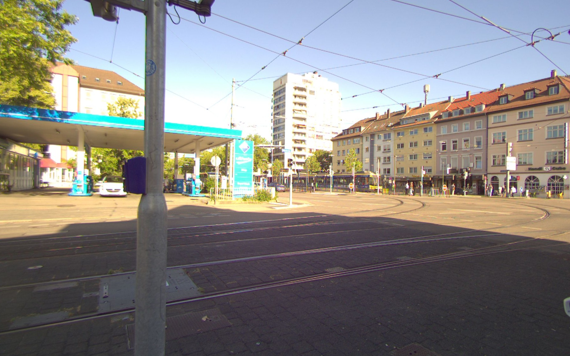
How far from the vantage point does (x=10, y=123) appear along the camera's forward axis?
20.3 m

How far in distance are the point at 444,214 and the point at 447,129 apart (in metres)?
56.0

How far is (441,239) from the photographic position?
24.1 feet

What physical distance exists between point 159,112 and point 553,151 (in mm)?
61555

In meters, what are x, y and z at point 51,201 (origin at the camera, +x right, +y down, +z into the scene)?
(-12.06, 1.15, 15.62)

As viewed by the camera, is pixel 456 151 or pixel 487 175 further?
pixel 456 151

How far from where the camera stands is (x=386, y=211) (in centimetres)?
1368

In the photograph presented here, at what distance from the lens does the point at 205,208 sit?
15095 mm

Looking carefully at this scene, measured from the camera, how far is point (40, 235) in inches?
277

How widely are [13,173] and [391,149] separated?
67947mm

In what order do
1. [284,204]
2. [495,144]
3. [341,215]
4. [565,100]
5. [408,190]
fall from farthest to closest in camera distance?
1. [495,144]
2. [565,100]
3. [408,190]
4. [284,204]
5. [341,215]

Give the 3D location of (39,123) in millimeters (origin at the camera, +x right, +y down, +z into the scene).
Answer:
(-16432, -3478, 20309)

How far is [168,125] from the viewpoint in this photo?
21.5 metres

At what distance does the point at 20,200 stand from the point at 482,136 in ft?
211

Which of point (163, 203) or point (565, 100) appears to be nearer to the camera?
point (163, 203)

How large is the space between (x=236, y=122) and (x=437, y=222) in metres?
27.5

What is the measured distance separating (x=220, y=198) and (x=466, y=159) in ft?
182

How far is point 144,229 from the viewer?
26.4 ft

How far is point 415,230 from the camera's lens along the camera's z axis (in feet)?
28.1

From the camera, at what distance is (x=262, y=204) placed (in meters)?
17.5

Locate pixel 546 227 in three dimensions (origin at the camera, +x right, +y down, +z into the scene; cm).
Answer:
(829, 151, 962)

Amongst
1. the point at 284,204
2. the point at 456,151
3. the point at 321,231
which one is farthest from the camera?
the point at 456,151

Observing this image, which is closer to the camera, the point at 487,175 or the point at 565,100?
the point at 565,100
